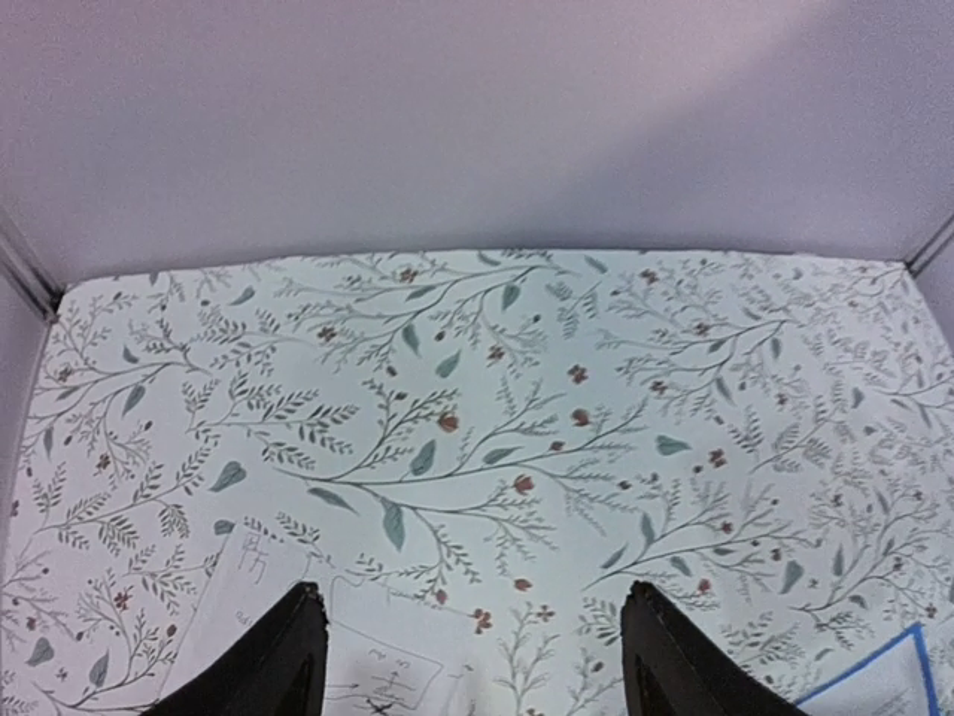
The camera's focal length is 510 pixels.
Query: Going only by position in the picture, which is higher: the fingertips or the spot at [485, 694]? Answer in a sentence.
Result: The fingertips are higher in the picture.
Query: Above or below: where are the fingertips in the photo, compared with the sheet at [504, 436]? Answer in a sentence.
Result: The fingertips appear below the sheet at [504, 436] in the photo.
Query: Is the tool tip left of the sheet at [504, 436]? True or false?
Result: True.
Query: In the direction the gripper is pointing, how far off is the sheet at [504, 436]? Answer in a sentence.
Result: The approach depth from the fingertips to the sheet at [504, 436] is about 260 mm.
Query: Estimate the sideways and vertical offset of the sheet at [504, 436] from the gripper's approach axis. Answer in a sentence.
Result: In the gripper's frame, pointing the fingers straight at the sheet at [504, 436] calls for a shift of 23 mm to the right and 134 mm down.
